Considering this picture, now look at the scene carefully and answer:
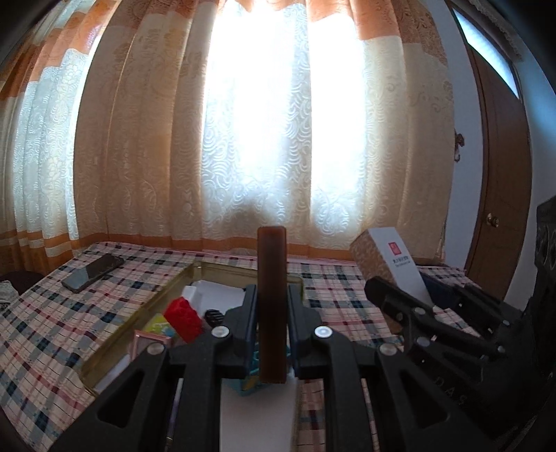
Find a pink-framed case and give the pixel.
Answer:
(146, 342)

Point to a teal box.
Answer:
[248,382]

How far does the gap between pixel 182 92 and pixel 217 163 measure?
20.2 centimetres

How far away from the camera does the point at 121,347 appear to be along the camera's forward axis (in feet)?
0.551

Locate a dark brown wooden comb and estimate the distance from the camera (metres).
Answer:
[272,298], 0.110 metres

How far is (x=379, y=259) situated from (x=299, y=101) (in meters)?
0.416

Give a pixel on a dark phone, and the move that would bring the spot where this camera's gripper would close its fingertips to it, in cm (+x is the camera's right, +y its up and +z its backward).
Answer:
(92, 273), offset (-37.8, -4.0, -19.5)

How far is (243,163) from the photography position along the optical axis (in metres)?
0.473

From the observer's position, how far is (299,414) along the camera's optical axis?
6.09 inches

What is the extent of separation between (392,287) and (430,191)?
555 millimetres

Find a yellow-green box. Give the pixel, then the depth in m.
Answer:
[156, 325], 0.216 m

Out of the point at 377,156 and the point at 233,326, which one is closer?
the point at 233,326

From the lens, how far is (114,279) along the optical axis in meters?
0.335

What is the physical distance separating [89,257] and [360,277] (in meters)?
0.681

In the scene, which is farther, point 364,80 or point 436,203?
point 436,203

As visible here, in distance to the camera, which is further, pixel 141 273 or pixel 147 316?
pixel 141 273

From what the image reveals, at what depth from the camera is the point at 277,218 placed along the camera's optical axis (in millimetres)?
514

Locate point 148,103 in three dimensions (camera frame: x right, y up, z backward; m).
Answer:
(-0.304, 0.332, -0.383)

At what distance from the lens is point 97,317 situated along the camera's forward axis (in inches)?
8.87

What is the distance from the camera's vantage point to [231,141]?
17.42 inches

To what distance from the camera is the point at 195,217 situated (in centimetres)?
49.6

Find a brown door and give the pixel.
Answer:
[500, 194]

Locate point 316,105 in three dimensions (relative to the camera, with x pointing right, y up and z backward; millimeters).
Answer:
(102, 307, -415)
